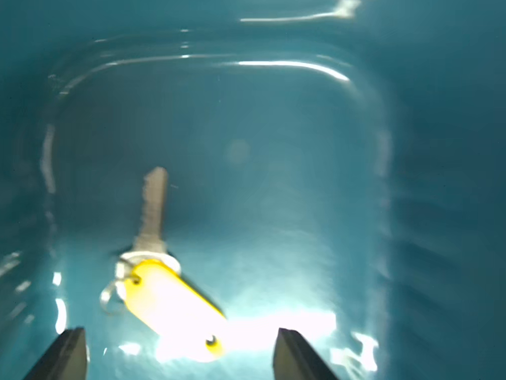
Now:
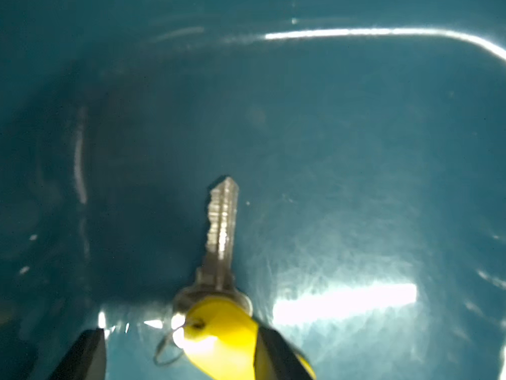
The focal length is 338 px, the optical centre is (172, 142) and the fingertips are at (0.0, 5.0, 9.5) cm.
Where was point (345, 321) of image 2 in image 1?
[249, 279]
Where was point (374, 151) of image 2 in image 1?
[262, 150]
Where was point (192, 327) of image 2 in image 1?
[131, 283]
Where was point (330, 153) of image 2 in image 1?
[231, 150]
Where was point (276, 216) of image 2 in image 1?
[195, 197]
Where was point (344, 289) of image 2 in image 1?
[245, 252]
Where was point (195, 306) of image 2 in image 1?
[134, 266]
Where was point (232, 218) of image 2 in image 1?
[164, 198]
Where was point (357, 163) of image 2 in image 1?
[250, 158]
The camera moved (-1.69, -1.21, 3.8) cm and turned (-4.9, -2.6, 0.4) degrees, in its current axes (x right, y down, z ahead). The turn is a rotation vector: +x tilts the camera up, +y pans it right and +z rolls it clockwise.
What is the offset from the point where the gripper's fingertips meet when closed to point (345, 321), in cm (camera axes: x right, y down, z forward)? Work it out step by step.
Match in image 1: (249, 279)
Lens distortion: small
Corrected for the turn = (249, 279) rotated by (4.9, 2.6, -0.4) degrees = (264, 247)
Shift in x = 264 - 345 = -81 px
Pixels from centre = 264 - 172 = 92 px
Depth = (focal length · move right - pixels from centre · move ahead) / shift = (338 · (-1.69) - 92 · 3.8) / (-81) = (-571.22 - 349.6) / (-81) = -920.82 / (-81) = 11.4 cm
Right of the camera ≈ 5.8 cm
Down from the camera ≈ 5.6 cm
From the fingertips = (right, down, depth) - fingertips = (5.8, 5.6, 11.4) - (0.0, 5.0, 9.5) = (5.8, 0.6, 1.9) cm
Between the fingers? no
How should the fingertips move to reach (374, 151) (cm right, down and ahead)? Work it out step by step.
Match in image 1: (262, 150)
Lens distortion: small
Corrected for the turn = (262, 150) rotated by (4.9, 2.6, -0.4) degrees = (279, 120)
Shift in x = 279 - 374 = -95 px
Pixels from centre = 279 - 172 = 107 px
Depth = (focal length · move right - pixels from centre · move ahead) / shift = (338 · (-1.69) - 107 · 3.8) / (-95) = (-571.22 - 406.6) / (-95) = -977.82 / (-95) = 10.3 cm
Right of the camera = (x - centre x) · depth / focal length = (374 - 172) · 10.3 / 338 = 6.2 cm
Down from the camera = (y - centre y) · depth / focal length = (151 - 142) · 10.3 / 338 = 0.3 cm
From the fingertips = (right, down, depth) - fingertips = (6.2, 0.3, 10.3) - (0.0, 5.0, 9.5) = (6.2, -4.7, 0.8) cm
Between the fingers? no
